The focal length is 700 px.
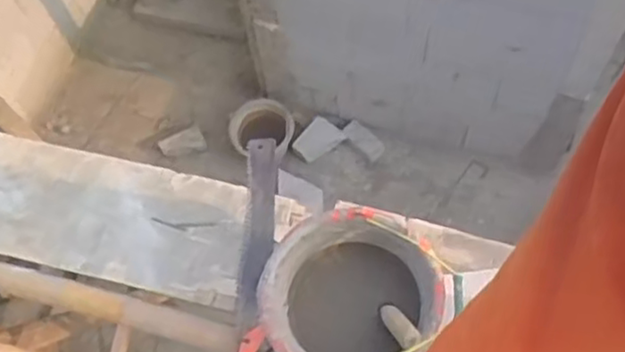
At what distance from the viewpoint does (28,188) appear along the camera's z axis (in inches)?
56.17

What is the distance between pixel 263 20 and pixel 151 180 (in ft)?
4.639

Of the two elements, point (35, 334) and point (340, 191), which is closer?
point (35, 334)

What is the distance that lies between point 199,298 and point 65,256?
0.271 metres

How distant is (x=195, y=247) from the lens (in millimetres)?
1344

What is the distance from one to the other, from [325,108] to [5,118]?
1566mm

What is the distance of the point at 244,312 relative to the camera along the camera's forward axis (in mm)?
1283

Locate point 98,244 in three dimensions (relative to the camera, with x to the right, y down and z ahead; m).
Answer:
(-0.408, 0.132, 1.352)

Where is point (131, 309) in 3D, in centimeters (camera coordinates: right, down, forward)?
(-33.4, 24.7, 129.8)

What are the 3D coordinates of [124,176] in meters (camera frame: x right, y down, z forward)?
(-0.375, 0.002, 1.419)

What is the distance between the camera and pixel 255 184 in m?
1.391

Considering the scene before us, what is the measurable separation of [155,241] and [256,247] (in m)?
0.196

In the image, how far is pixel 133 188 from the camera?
141.4 centimetres

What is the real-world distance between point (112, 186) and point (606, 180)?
1.281m

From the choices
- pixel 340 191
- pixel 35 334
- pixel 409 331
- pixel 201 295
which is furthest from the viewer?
pixel 340 191

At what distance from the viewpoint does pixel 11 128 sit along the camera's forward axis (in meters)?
1.582

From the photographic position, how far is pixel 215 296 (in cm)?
128.5

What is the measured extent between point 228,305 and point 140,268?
18.6cm

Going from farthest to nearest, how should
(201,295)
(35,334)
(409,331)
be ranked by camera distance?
(35,334) → (201,295) → (409,331)

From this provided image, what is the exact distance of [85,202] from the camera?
1402 mm

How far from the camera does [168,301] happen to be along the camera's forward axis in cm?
129.0

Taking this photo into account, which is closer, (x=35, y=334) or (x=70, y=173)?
(x=70, y=173)

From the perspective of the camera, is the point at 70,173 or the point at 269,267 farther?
the point at 70,173
